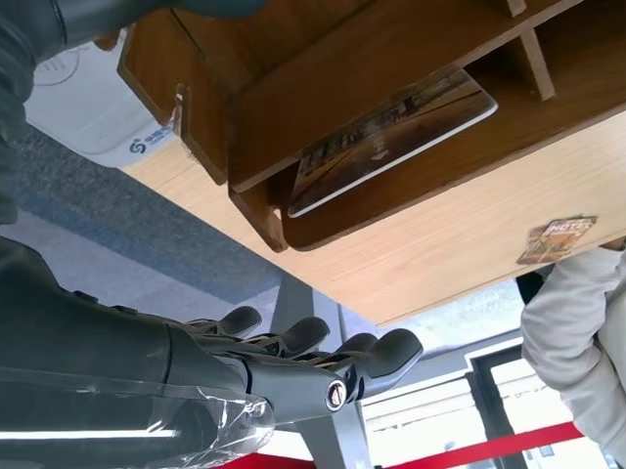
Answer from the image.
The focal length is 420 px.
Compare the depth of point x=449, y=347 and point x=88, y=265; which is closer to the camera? Point x=88, y=265.
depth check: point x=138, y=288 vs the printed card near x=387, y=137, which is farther Point x=138, y=288.
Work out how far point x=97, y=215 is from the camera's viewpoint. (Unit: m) ~1.46 meters.
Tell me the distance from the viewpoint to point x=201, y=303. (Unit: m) ~2.12 meters.
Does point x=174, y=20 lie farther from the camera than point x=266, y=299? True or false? False.
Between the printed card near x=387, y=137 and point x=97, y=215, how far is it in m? ~1.57 meters.
